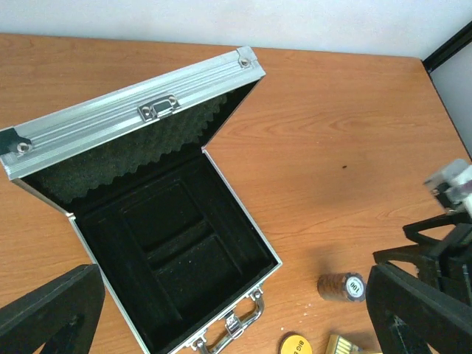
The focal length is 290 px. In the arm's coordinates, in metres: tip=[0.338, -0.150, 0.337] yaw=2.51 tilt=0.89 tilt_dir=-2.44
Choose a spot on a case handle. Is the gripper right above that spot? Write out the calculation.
Case handle: at (234, 326)
Spot straight below the gripper: (166, 300)
Gap right in the image ≈ 0.091 m
Gap up in the image ≈ -0.031 m
Image right, in the arm's axes = (cos(yaw), sin(yaw)) = (cos(2.51), sin(2.51)) = (-0.807, 0.590)
Image up, in the arm's axes = (-sin(yaw), cos(yaw)) = (-0.590, -0.807)
Move = gap right × image right + gap up × image up = 0.091 × (-0.807, 0.590) + (-0.031) × (-0.590, -0.807) = (-0.055, 0.079) m
Goal = tip + move = (0.338, -0.150) + (-0.055, 0.079) = (0.283, -0.071) m
Length of the move = √((-0.055)² + 0.079²) = 0.096 m
Lined up (within 0.02 m)? 0.096 ≥ 0.02, so no
